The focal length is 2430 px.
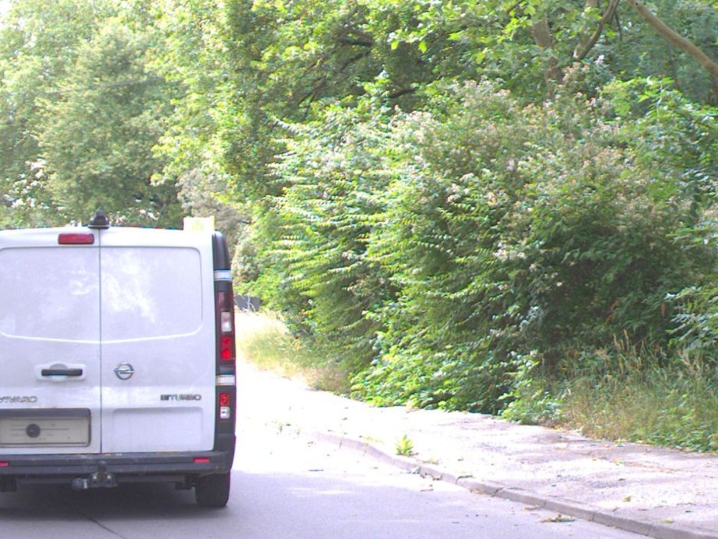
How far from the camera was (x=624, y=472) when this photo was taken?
18.3 m

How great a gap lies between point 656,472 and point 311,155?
16.1 m

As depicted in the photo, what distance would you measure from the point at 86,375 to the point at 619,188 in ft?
36.0

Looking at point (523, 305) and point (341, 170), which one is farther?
point (341, 170)

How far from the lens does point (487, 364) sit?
26004mm

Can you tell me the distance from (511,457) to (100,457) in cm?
536

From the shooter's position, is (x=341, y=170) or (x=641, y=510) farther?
(x=341, y=170)

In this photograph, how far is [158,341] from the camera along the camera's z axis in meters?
15.7

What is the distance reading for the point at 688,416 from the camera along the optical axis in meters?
20.9

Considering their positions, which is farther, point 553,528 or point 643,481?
point 643,481

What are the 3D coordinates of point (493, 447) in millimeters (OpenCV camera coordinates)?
(1151, 1520, 20778)

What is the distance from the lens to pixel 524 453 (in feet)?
66.8

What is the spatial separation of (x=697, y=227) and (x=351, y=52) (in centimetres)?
1264

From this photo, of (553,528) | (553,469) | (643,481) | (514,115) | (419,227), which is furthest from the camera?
(514,115)

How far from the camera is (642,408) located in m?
22.0

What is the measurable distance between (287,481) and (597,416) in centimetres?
450

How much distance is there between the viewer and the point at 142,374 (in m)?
15.7

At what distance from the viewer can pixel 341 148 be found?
110 feet

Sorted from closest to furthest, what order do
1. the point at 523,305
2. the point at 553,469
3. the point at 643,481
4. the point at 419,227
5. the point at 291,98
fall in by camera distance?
the point at 643,481, the point at 553,469, the point at 523,305, the point at 419,227, the point at 291,98

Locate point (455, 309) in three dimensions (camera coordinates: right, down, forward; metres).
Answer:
(1.10, 0.46, 27.88)

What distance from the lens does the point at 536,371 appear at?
25066mm

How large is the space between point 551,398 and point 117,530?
9182 mm

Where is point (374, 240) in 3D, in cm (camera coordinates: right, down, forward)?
(20, -37, 3220)
